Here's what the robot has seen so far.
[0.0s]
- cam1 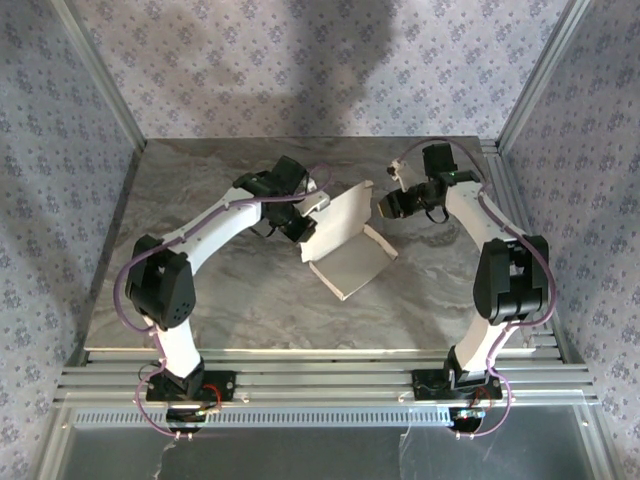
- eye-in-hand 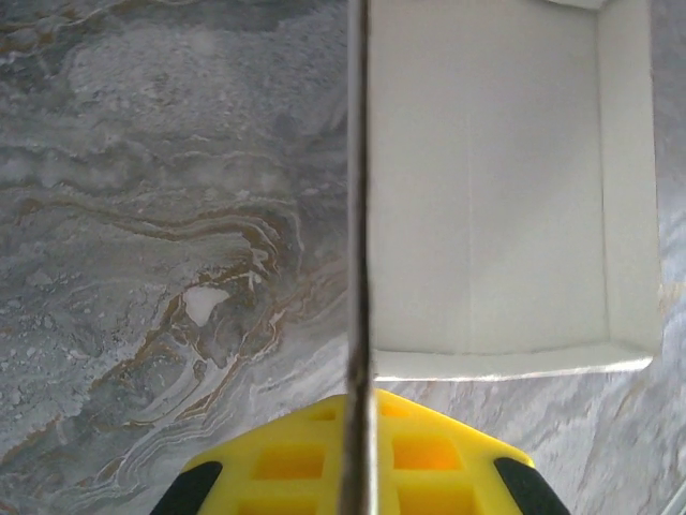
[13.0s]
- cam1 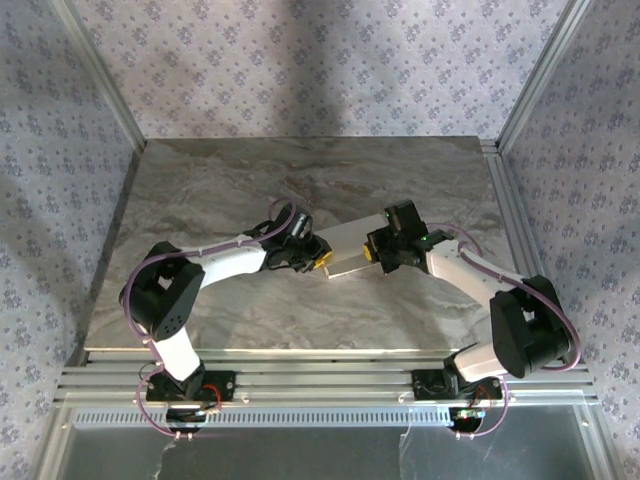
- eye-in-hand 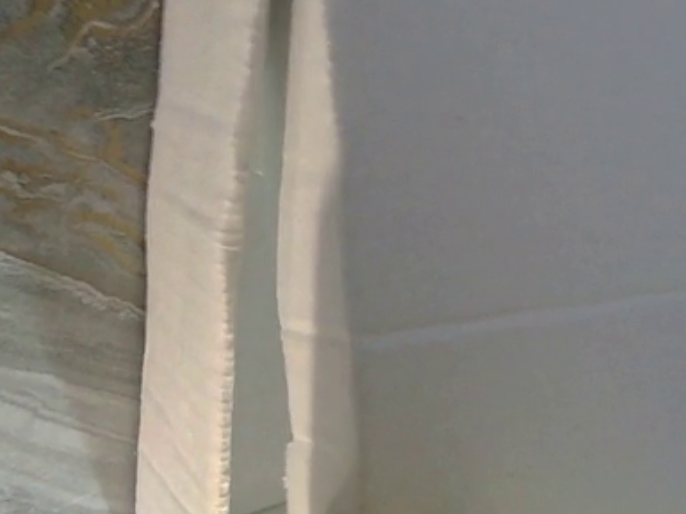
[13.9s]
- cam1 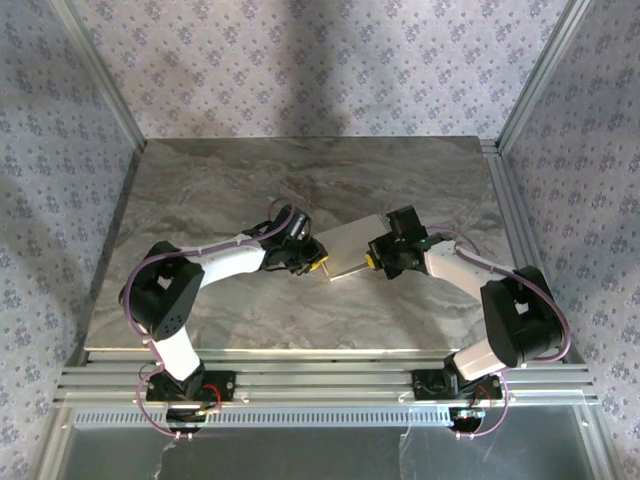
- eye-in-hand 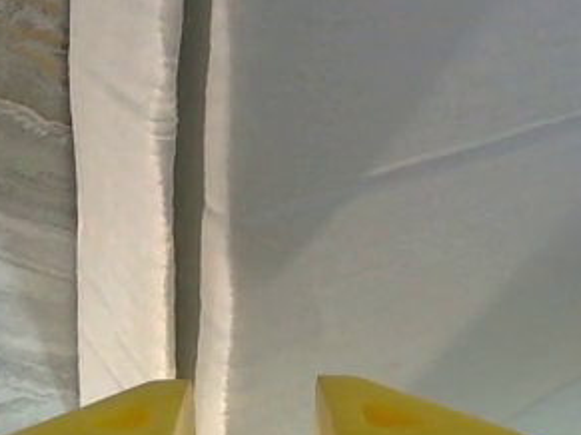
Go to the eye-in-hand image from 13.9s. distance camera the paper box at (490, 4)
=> Around 5.0 in.
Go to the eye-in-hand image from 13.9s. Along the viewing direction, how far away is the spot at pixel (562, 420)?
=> Around 6.9 in.
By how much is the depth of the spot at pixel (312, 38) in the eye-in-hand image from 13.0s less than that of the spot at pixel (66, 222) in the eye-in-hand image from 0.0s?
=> 4.1 in.
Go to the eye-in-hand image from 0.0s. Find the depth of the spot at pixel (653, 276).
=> Around 8.8 in.
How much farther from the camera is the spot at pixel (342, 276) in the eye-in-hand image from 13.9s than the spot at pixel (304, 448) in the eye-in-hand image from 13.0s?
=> 1.1 in.
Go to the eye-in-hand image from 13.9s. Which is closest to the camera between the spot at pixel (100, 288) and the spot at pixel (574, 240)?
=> The spot at pixel (100, 288).
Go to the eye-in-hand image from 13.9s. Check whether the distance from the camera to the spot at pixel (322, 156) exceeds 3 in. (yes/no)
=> Yes.
